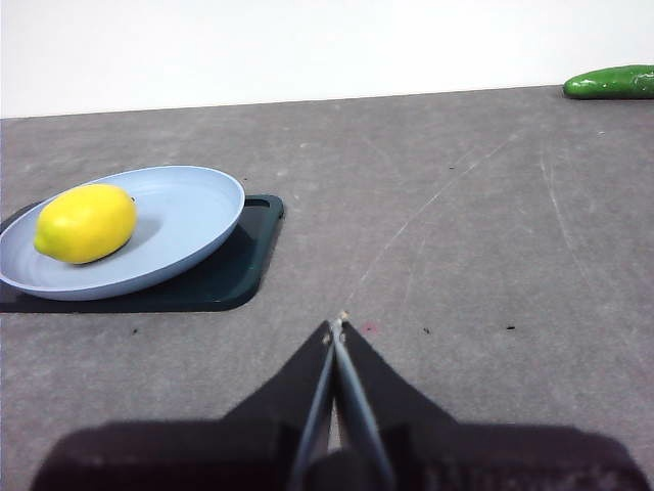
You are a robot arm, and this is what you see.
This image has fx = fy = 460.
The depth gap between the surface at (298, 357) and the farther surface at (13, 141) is 58 centimetres.
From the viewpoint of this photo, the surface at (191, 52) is 72 centimetres away.
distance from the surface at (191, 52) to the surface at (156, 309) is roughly 53 centimetres
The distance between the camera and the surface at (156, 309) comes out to 33 centimetres.
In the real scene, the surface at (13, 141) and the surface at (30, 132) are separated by 4 centimetres, point to point.
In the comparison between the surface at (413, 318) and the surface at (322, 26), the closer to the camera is the surface at (413, 318).
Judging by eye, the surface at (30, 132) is 72 centimetres from the camera.
